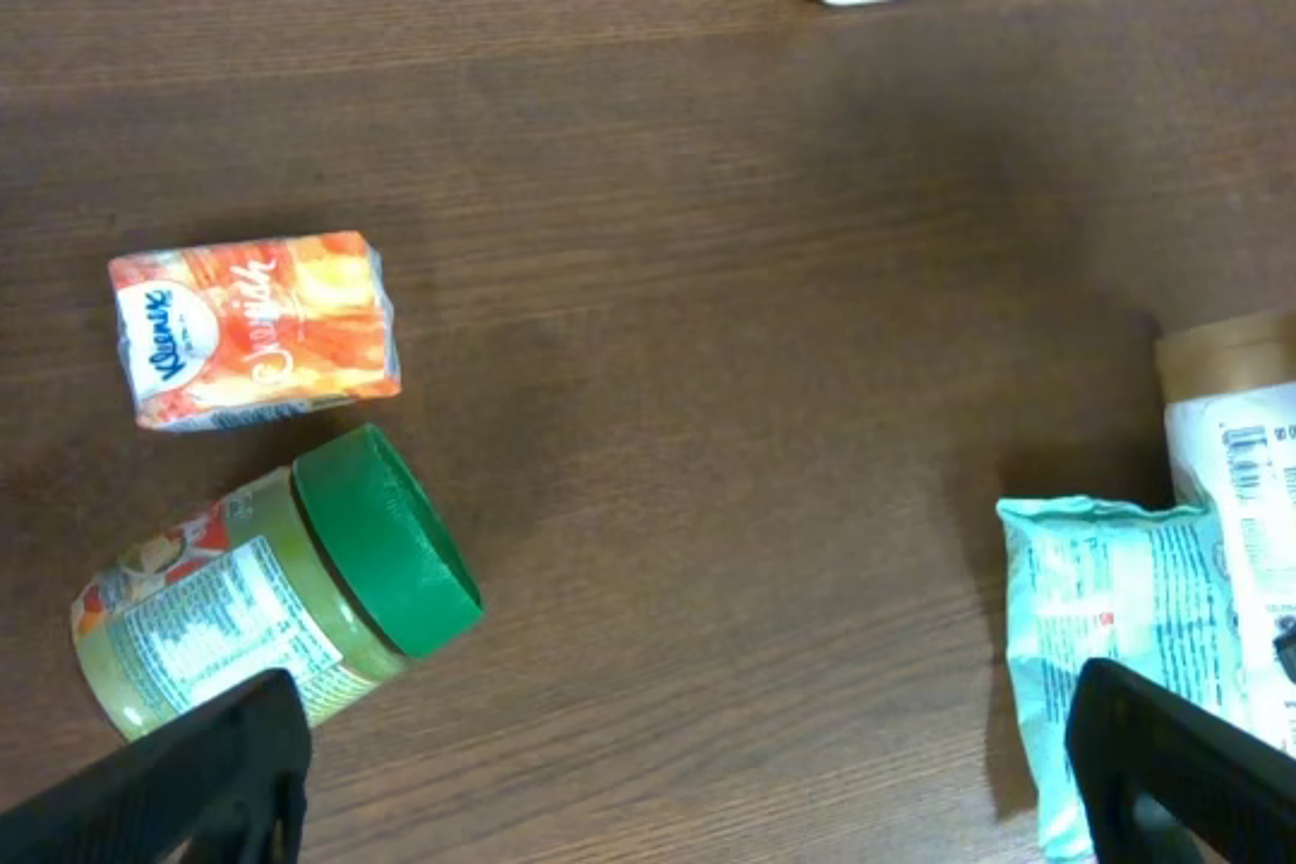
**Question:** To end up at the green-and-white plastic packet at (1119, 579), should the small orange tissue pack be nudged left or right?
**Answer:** right

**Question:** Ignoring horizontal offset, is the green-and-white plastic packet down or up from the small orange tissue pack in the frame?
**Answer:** down

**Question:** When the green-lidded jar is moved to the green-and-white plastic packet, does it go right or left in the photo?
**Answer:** right

